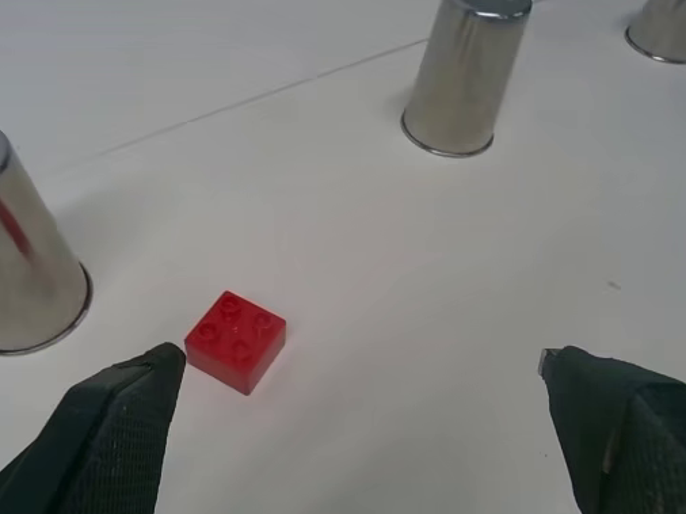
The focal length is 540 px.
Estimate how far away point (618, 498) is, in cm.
7.4
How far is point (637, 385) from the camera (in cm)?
7.3
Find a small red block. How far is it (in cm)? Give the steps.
Pixel: (237, 338)
Opposite edges: (215, 376), (254, 305)
Apparent size = sqrt((254 - 215)^2 + (376 - 305)^2) = 81 px
Real size ≈ 3.4 cm
Distance from the camera = focal length * real size / apparent size = 540 * 3.4 / 81 = 22.7 cm
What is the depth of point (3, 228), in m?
0.19
